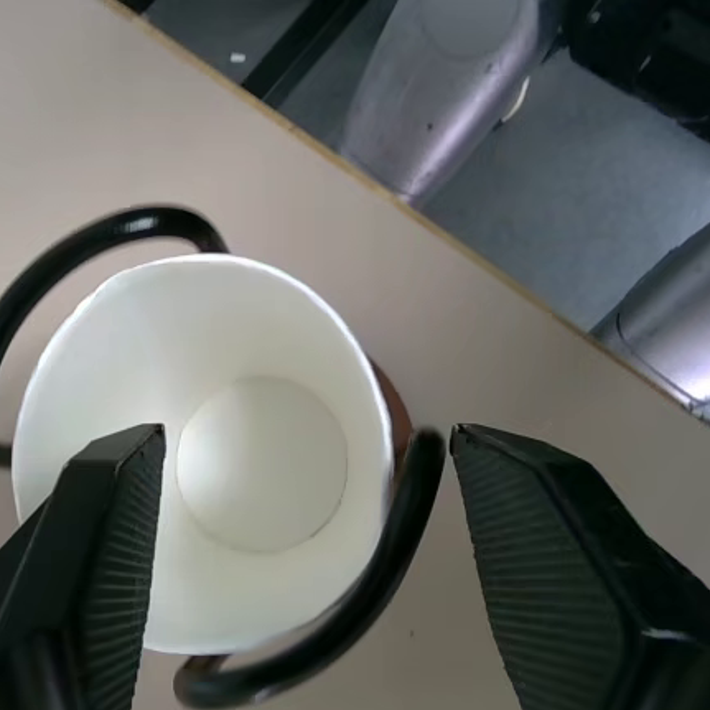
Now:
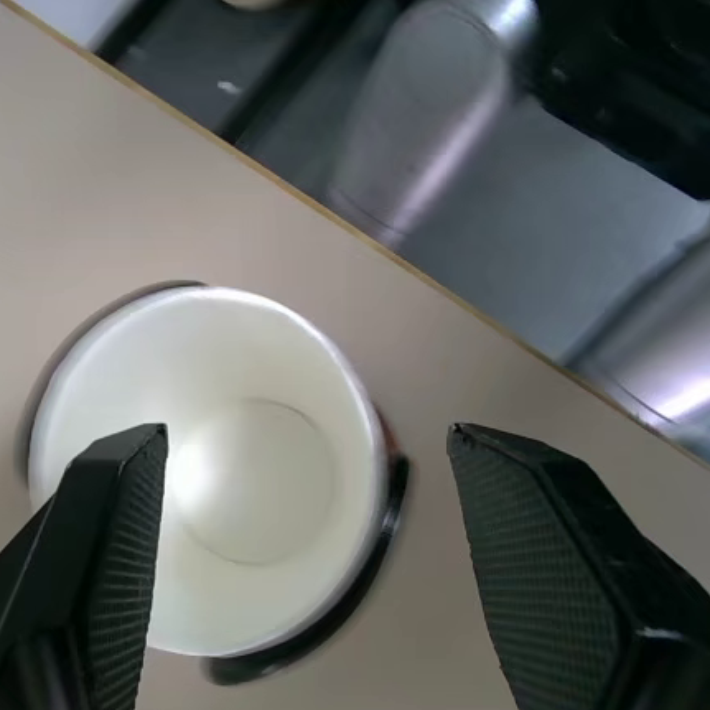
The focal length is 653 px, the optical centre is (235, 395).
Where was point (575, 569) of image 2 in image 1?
on the gripper
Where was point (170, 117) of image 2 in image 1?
[171, 52]
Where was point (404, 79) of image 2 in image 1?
[427, 26]
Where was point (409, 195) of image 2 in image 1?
[426, 156]
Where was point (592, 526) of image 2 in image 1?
on the gripper
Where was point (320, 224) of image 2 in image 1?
[334, 175]
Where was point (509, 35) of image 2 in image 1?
out of view
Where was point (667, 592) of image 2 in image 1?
on the gripper
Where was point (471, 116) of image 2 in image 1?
[498, 68]
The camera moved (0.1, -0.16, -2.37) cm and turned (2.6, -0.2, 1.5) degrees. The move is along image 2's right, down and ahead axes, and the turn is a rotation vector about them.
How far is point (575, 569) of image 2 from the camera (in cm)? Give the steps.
In image 1: it moves with the camera, so can't triangulate
Depth by eye ≈ 6.7 cm
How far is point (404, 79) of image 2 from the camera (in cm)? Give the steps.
In image 1: (427, 26)
Lens distortion: too large to triangulate
Depth by eye ≈ 40.6 cm
